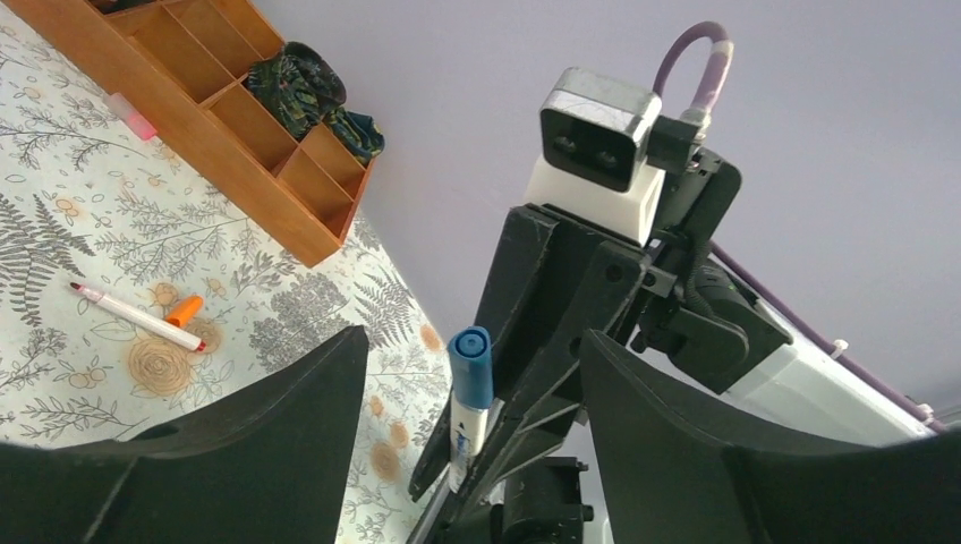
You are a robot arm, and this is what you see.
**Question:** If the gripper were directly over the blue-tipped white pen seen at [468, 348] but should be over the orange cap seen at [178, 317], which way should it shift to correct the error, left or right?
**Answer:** left

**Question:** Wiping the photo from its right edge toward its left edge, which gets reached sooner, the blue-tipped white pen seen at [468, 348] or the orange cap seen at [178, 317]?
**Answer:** the blue-tipped white pen

